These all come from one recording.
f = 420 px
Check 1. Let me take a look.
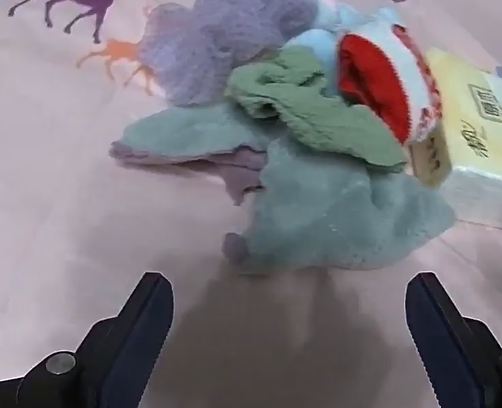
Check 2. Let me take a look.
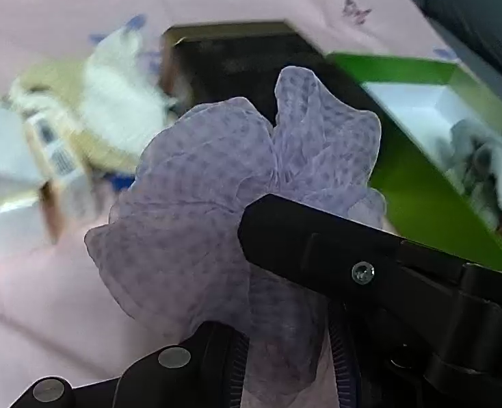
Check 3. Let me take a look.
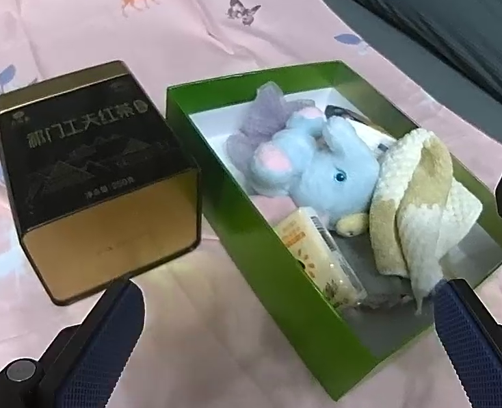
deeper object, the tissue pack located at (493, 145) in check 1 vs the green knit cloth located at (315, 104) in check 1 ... the tissue pack
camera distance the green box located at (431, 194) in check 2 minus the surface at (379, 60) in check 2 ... -10.9 cm
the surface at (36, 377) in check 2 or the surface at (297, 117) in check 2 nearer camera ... the surface at (297, 117) in check 2
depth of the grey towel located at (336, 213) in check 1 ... 20.5 cm
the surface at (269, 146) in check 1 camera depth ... 20.7 cm
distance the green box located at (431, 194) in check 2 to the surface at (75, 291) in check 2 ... 25.2 cm
